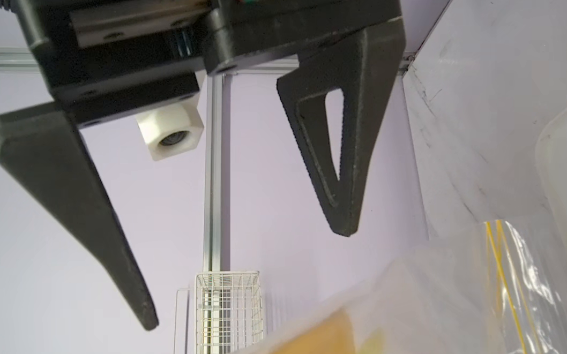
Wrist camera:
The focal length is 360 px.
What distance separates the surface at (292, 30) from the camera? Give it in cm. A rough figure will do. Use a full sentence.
The surface at (292, 30) has a depth from the camera of 12cm.
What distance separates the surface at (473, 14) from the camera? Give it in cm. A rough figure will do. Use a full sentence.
The surface at (473, 14) has a depth from the camera of 58cm.
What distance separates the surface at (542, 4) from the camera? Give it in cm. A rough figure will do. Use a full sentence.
The surface at (542, 4) has a depth from the camera of 46cm.
